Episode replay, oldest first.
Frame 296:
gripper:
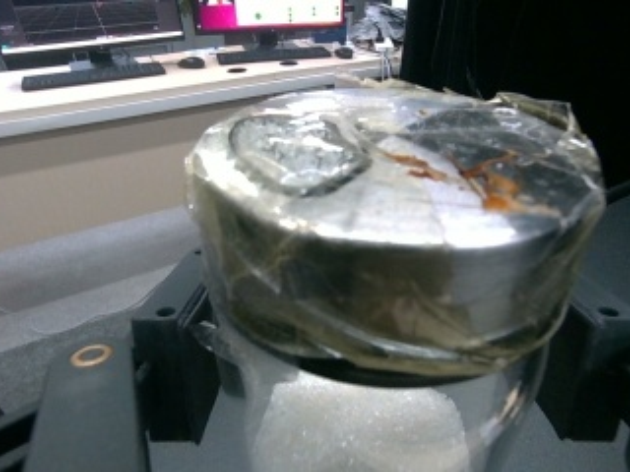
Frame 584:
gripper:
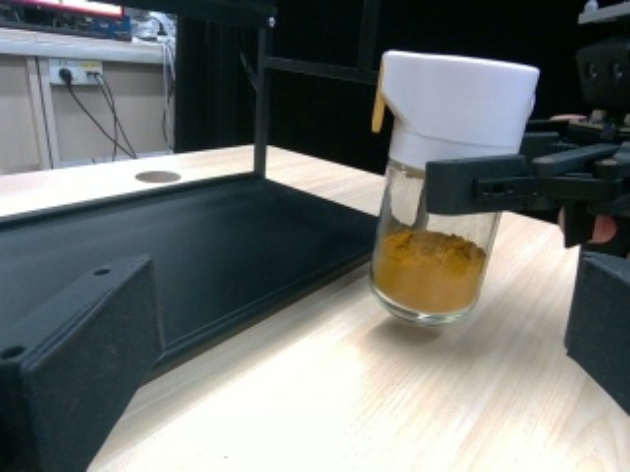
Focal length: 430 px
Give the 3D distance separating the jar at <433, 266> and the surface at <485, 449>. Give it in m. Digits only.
0.08
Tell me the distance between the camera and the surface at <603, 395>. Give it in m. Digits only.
0.21
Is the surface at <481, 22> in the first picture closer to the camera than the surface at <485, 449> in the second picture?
no
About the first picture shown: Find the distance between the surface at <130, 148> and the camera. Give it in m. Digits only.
1.40
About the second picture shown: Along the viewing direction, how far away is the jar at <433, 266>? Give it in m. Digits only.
0.22
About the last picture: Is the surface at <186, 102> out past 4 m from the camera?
no
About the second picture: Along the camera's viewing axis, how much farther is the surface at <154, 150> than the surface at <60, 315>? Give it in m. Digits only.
1.76
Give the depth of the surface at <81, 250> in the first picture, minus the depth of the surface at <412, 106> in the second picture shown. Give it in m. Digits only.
1.79
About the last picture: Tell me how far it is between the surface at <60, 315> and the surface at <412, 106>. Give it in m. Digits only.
0.17
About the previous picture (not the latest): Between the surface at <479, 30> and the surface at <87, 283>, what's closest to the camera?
surface at <479, 30>
